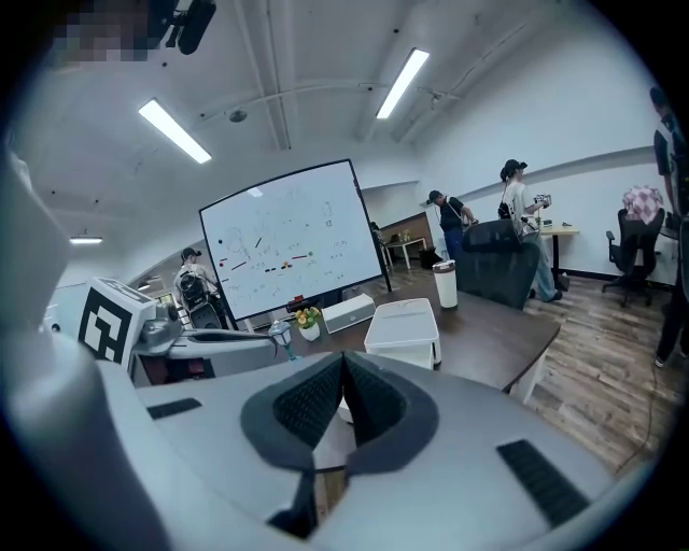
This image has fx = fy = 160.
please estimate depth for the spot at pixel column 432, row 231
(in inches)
145.6 in
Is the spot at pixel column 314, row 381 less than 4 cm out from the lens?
no
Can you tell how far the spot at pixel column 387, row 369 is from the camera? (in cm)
7.9 cm
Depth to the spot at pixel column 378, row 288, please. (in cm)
348.7 cm
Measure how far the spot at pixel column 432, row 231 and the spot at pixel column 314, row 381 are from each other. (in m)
4.378 m
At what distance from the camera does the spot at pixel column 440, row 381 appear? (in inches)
2.5 in
